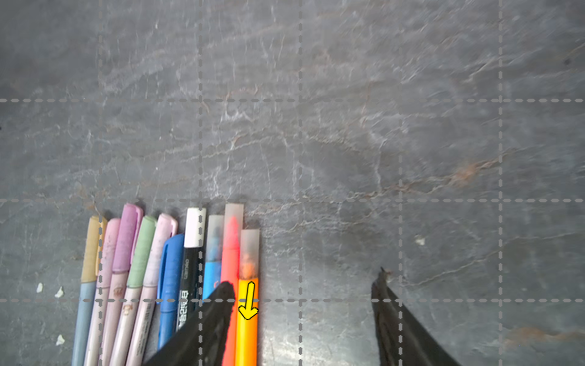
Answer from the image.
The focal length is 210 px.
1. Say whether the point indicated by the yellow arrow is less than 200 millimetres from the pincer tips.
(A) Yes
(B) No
A
